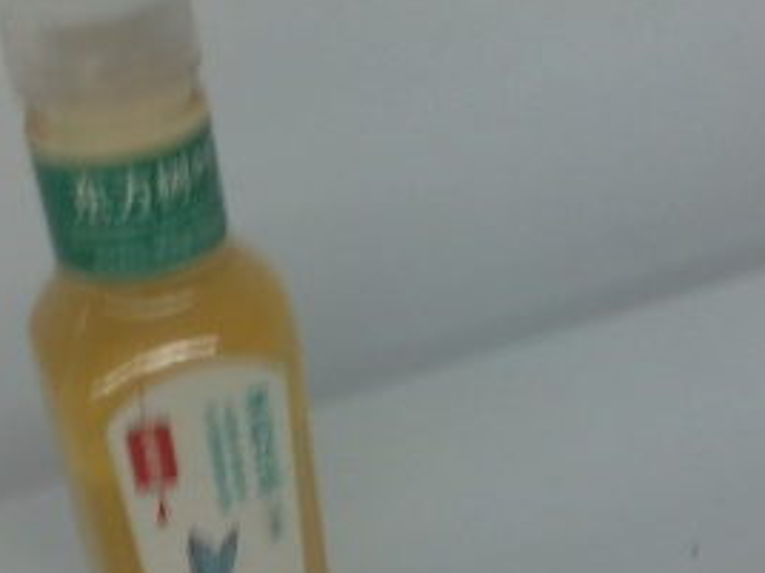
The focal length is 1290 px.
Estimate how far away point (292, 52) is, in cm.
48.3
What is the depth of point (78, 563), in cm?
46.6
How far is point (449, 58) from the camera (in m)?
0.503
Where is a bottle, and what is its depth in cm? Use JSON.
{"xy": [158, 323], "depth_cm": 28.9}
